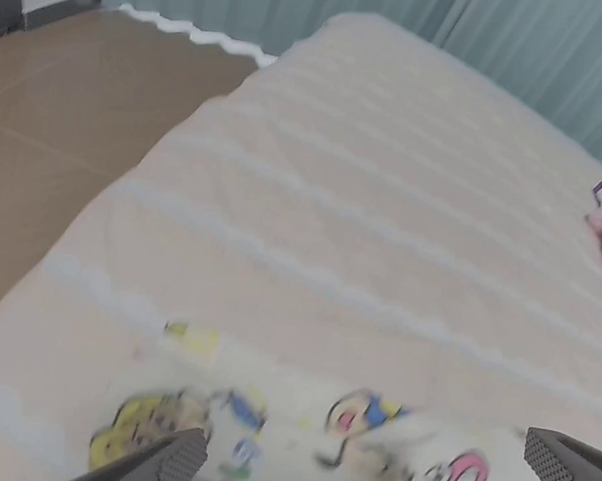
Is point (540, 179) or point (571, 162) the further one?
point (571, 162)

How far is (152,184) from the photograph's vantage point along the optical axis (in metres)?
0.24

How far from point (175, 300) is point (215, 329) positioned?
0.091ft

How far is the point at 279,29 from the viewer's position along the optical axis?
4.721 ft

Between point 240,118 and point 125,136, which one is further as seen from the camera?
point 125,136

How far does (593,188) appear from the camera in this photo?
64.5 centimetres

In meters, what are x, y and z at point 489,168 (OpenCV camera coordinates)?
(0.269, -0.111, 0.445)

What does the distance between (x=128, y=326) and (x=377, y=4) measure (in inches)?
59.32

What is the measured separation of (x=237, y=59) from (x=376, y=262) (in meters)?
1.57

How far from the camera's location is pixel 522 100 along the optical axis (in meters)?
1.25

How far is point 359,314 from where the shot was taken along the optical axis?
21.1cm

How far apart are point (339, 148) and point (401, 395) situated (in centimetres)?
24.2

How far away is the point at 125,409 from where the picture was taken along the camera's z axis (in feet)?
0.45

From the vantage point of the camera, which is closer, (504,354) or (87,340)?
(87,340)

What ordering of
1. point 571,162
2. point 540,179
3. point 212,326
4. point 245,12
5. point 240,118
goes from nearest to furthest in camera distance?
point 212,326
point 240,118
point 540,179
point 571,162
point 245,12

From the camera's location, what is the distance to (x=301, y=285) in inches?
8.46

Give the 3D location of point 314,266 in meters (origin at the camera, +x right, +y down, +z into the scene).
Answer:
(0.009, 0.017, 0.228)

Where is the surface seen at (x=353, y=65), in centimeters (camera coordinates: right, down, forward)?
(7.9, -29.3, 53.6)

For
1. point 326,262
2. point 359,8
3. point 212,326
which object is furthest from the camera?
point 359,8

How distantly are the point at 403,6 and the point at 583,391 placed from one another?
4.798ft

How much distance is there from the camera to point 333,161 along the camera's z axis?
0.32m

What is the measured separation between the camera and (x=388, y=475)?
0.14 meters

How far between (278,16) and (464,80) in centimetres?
98.7
